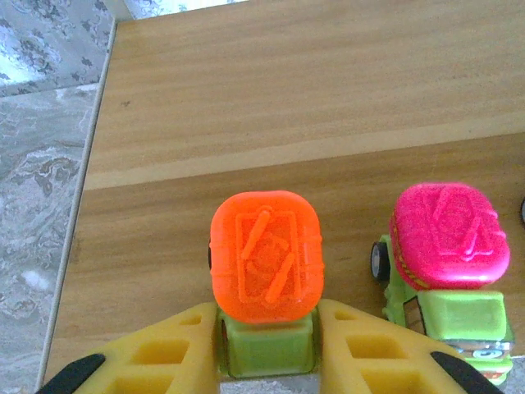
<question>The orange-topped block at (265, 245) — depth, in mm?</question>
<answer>74mm</answer>
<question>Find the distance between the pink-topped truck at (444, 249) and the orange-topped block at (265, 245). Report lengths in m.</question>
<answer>0.044m</answer>
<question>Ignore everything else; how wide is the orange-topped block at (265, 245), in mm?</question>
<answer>26mm</answer>
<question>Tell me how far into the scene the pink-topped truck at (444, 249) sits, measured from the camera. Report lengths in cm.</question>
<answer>7.7cm</answer>
